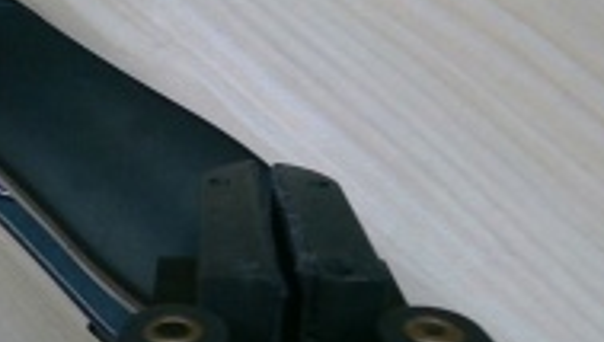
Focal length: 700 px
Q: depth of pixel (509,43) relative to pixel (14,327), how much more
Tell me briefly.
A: Depth-wise, pixel (509,43) exceeds pixel (14,327) by 0.054 m.
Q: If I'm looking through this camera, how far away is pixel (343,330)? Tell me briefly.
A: The image puts pixel (343,330) at a depth of 0.080 m.
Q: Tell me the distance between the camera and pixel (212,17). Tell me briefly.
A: Looking through the camera, pixel (212,17) is about 0.241 m away.
